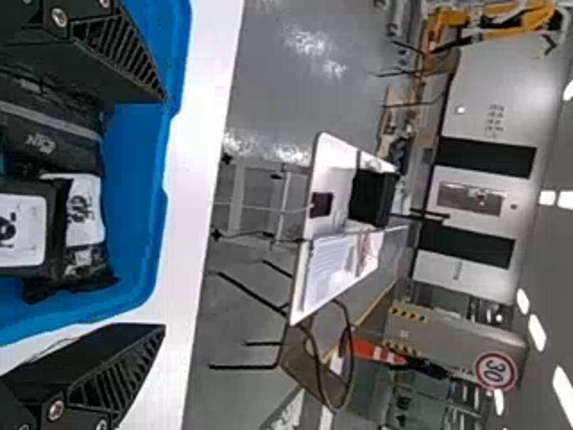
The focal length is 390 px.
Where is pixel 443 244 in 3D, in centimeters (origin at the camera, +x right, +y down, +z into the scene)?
(386.5, 72.9, 933.3)

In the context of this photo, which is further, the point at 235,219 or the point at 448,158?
the point at 448,158

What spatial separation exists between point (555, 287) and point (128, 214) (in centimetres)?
719.4

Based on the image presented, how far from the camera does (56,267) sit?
1.130 ft

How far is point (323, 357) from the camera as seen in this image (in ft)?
13.936

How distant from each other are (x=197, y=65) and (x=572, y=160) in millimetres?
7857

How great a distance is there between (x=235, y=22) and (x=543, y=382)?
6.899 meters

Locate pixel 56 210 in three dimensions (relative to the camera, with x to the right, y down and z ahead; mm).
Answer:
(-198, -4, 344)

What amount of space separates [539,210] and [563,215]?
77.64 inches

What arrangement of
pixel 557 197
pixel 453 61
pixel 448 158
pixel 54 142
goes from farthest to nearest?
pixel 448 158 → pixel 557 197 → pixel 453 61 → pixel 54 142

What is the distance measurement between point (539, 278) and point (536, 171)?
2.403 meters

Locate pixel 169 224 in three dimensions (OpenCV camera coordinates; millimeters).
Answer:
(-157, 13, 533)

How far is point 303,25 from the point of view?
8.048 ft

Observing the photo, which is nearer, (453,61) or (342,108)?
(342,108)

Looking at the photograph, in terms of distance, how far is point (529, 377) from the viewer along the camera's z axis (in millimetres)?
6293

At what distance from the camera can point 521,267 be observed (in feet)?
28.072

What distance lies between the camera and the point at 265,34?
210.7 cm

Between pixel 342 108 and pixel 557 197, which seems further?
pixel 557 197

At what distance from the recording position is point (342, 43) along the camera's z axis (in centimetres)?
308.3

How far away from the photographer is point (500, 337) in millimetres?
7177

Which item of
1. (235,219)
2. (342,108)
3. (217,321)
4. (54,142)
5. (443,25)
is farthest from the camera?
(443,25)

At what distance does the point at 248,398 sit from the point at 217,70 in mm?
2602

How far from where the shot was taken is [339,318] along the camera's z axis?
15.697ft
